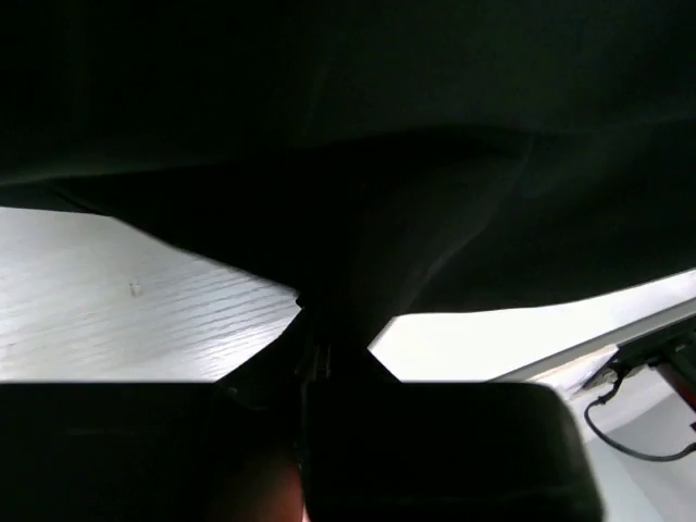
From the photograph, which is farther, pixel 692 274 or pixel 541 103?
pixel 692 274

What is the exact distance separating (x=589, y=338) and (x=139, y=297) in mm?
335

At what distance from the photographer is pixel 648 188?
0.569ft

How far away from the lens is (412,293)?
0.541ft

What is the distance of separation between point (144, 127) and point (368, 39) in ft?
0.167

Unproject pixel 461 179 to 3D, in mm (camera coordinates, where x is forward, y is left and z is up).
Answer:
(131, -38, 26)

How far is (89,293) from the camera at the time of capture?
116mm

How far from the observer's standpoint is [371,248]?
0.137 meters

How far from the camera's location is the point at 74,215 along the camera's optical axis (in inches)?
3.83

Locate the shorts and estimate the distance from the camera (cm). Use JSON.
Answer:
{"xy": [359, 131], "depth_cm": 10.8}

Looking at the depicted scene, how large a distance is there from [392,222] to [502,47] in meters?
0.055

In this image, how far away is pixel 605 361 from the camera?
1.297 ft

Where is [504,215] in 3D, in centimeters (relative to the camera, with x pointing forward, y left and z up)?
(15.7, -6.1, 1.8)

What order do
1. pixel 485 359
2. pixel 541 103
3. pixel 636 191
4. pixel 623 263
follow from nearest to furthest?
1. pixel 541 103
2. pixel 636 191
3. pixel 623 263
4. pixel 485 359

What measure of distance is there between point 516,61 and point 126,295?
0.404 ft

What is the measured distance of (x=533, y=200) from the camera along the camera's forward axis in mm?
156

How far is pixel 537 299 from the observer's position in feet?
0.649

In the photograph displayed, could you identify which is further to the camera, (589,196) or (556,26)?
(589,196)
